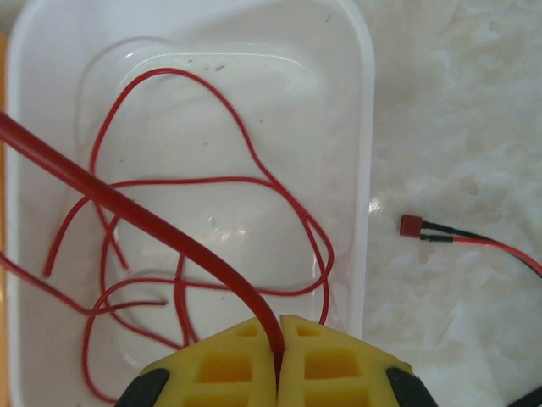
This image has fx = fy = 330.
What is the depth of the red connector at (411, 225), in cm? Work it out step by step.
Actual size: about 1.2 cm
Opposite edges: (401, 224), (421, 227)
Apparent size = sqrt((421 - 401)^2 + (227 - 224)^2) = 20 px
Distance = focal length * actual size / apparent size = 330 * 1.2 / 20 = 19.8 cm
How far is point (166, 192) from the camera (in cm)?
21.0
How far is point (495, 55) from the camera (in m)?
0.196
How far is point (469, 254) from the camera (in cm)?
20.3
